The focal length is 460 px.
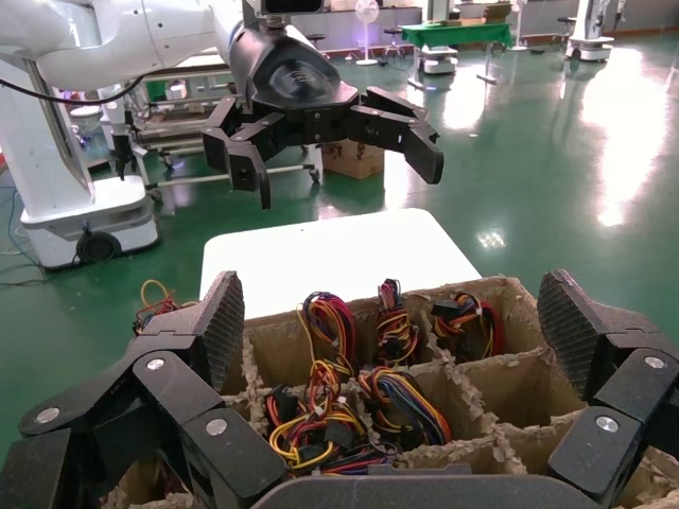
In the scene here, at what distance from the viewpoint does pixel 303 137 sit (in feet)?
1.118

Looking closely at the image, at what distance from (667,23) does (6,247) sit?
29.370 feet

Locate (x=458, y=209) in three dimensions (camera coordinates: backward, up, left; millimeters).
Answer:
(-2753, 271, -718)

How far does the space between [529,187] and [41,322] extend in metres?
2.786

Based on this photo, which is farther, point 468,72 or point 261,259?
point 468,72

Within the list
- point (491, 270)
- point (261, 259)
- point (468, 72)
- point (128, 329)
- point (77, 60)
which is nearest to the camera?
point (77, 60)

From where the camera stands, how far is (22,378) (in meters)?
1.741

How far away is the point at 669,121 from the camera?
3922 millimetres

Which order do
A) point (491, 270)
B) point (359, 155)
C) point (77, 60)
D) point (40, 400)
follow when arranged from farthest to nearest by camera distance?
point (359, 155)
point (491, 270)
point (40, 400)
point (77, 60)

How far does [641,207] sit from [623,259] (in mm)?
655

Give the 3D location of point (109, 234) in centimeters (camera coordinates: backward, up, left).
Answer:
(-234.8, 9.8, 114.2)

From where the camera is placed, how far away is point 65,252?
7.522 feet

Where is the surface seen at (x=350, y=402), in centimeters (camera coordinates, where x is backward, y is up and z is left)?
(-40.2, -12.9, -1.0)

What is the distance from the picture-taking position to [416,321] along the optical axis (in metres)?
0.481

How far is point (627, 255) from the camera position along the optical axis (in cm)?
225.4

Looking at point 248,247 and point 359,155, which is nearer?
point 248,247

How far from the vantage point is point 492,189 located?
2976 millimetres

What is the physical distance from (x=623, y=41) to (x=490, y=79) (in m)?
3.324

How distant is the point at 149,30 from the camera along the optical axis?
51.7 cm

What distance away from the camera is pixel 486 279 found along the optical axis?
19.38 inches

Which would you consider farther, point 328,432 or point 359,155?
point 359,155

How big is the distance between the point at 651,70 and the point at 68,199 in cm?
642.7

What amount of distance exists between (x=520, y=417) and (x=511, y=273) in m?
1.847
